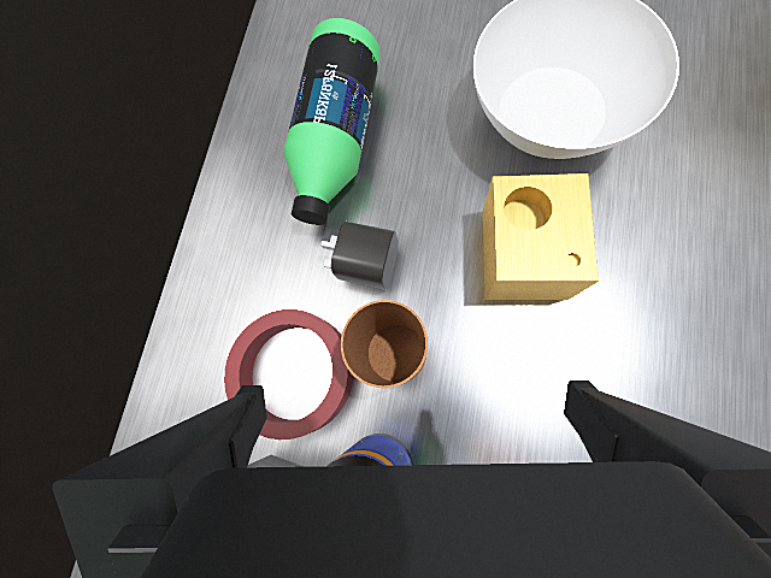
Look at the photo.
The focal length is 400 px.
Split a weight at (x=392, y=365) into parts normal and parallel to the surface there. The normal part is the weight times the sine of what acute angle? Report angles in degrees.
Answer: 90 degrees
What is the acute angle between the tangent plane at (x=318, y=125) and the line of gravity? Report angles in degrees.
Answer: 83 degrees
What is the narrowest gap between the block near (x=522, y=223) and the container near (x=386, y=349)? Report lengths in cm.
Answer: 6.0 cm
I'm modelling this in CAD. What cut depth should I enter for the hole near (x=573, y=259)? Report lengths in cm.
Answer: 0.4 cm
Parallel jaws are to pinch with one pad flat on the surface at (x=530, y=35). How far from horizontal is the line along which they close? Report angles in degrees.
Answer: 28 degrees
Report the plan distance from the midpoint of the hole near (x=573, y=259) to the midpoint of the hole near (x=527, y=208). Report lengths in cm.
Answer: 4.7 cm
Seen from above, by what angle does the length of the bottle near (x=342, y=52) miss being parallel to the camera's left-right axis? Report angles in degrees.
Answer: 81 degrees
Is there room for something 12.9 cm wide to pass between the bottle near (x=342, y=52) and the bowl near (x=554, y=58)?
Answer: No
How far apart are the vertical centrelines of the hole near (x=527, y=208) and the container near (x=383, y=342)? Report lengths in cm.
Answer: 13.8 cm
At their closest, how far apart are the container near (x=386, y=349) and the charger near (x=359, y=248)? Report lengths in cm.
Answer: 2.7 cm
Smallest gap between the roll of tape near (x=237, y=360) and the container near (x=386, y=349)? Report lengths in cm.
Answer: 1.2 cm
